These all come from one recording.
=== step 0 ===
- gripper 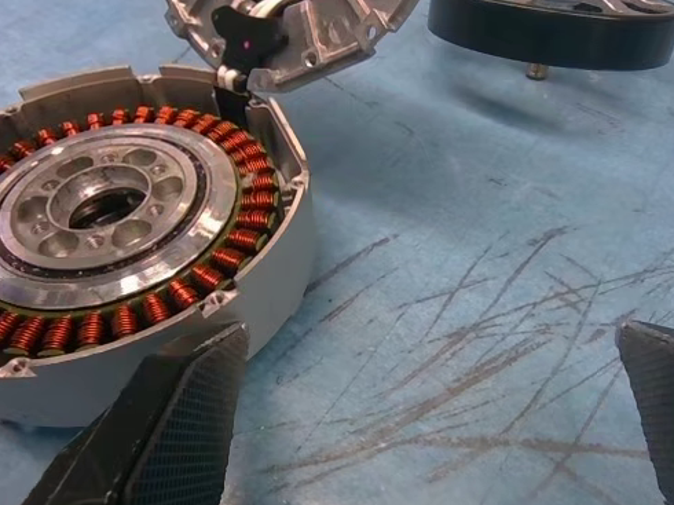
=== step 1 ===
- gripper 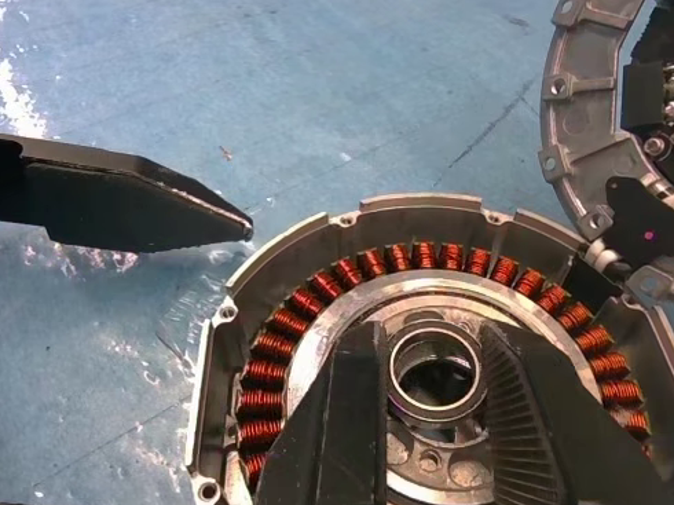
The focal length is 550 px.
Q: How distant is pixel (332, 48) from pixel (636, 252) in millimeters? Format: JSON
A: {"answer_mm": 157}
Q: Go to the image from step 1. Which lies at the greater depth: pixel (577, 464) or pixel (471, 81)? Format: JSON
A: {"answer": "pixel (471, 81)"}
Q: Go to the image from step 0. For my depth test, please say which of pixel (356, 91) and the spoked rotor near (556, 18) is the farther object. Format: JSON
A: {"answer": "pixel (356, 91)"}
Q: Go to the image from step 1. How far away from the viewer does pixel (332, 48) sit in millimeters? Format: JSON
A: {"answer_mm": 225}
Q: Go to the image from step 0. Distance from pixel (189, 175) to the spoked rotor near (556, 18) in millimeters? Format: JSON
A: {"answer_mm": 112}
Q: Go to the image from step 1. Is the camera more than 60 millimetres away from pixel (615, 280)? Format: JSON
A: {"answer": true}
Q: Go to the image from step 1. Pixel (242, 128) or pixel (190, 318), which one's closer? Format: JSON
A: {"answer": "pixel (190, 318)"}
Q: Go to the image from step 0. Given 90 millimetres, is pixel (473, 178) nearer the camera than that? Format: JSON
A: {"answer": false}
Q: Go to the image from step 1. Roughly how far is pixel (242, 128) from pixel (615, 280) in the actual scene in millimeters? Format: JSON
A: {"answer_mm": 132}
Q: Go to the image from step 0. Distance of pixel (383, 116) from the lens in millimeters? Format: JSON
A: {"answer_mm": 189}
